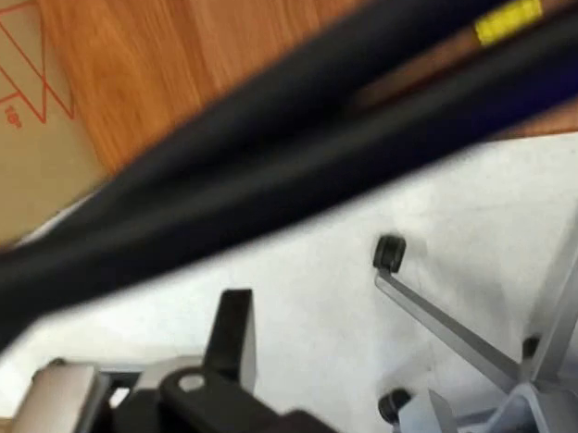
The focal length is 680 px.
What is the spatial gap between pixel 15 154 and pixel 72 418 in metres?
0.349

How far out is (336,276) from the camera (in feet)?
4.564

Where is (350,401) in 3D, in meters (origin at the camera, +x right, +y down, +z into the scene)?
(0.140, 0.418, 1.521)

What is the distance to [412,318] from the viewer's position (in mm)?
1376

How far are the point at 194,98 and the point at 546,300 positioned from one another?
1043mm

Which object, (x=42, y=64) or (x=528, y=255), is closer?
(x=42, y=64)

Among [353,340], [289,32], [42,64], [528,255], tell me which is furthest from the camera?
[353,340]

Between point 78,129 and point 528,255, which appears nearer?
point 78,129

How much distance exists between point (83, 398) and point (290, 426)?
0.116ft

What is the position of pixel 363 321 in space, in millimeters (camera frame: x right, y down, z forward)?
(157, 221, 1413)

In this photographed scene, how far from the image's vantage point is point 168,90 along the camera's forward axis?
1.383 ft

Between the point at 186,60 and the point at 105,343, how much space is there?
4.329 ft

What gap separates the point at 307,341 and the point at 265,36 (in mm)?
1164

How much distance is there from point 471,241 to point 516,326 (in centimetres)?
19.6

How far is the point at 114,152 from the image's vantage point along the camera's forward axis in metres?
0.459

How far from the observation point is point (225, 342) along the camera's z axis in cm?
12.9

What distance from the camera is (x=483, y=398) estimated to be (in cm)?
138.5

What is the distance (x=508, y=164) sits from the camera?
1209 millimetres

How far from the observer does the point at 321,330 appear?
1461mm

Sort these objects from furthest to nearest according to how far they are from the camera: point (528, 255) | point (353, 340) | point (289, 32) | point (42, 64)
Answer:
1. point (353, 340)
2. point (528, 255)
3. point (42, 64)
4. point (289, 32)

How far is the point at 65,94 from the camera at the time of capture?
0.451 metres

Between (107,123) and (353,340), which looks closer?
(107,123)

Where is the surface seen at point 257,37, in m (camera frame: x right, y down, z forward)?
(-0.017, -0.101, 0.389)
